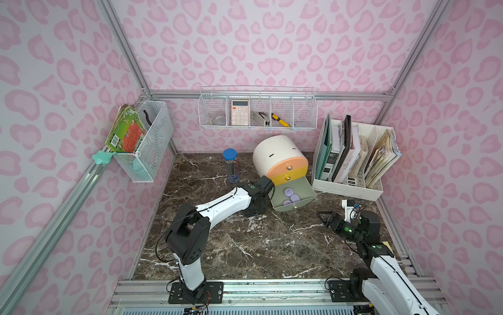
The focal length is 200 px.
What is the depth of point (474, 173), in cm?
64.0
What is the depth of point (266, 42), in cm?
82.2
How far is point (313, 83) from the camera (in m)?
0.945
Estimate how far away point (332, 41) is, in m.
0.817
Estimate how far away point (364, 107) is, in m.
1.047
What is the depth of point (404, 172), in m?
0.937
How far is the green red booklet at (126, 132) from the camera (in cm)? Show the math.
Physical size ≈ 17.5 cm
Edge pixels: (116, 152), (136, 111)
Size in the image = √((136 - 116)² + (152 - 111)²) = 46 px
Depth = focal length × physical size / size in the image = 200 × 17.5 / 46 = 76.1 cm
